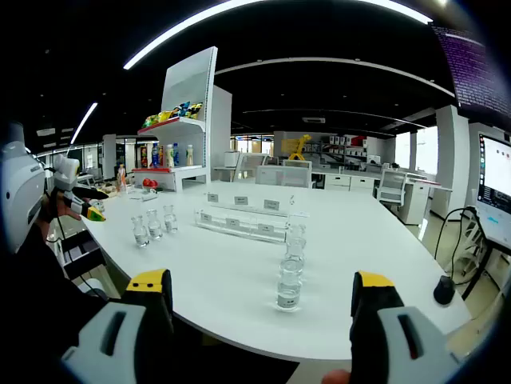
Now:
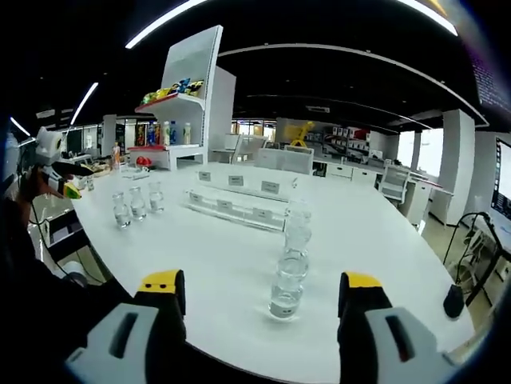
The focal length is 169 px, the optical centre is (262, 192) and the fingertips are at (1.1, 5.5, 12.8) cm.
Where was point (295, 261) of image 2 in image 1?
[294, 262]
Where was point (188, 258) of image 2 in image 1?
[202, 269]
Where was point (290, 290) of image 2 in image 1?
[291, 284]
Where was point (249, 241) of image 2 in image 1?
[256, 252]
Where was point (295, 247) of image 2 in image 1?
[294, 253]
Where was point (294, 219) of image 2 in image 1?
[293, 231]
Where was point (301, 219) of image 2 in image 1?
[299, 230]
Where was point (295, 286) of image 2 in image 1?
[295, 280]
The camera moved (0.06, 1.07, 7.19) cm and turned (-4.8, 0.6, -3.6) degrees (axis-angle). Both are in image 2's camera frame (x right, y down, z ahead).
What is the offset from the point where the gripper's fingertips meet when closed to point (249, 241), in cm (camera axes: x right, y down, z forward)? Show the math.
In image 1: (256, 252)
Lens distortion: small
Without the rotation = (256, 252) rotated by (4.8, -0.6, 3.6) degrees = (251, 236)
Disparity in y = 236 − 241 = -5 px, too small to triangulate
Estimated depth ≈ 37.8 cm
Right of the camera ≈ -3.0 cm
Down from the camera ≈ 11.2 cm
Offset = (right, down, depth) − fingertips = (-3.0, 11.2, 37.8) − (1.1, 5.5, 12.8) = (-4.1, 5.7, 25.0) cm
Would the fingertips close on that exact spot? no
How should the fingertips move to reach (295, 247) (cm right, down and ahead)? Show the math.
In image 1: (294, 253)
Lens distortion: small
Without the rotation = (294, 253) rotated by (4.8, -0.6, 3.6) degrees = (288, 239)
Disparity in y = 239 − 247 = -8 px, too small to triangulate
Estimated depth ≈ 25.6 cm
Right of the camera ≈ 5.3 cm
Down from the camera ≈ 8.7 cm
Offset = (right, down, depth) − fingertips = (5.3, 8.7, 25.6) − (1.1, 5.5, 12.8) = (4.2, 3.2, 12.8) cm
Would the fingertips close on that exact spot? no
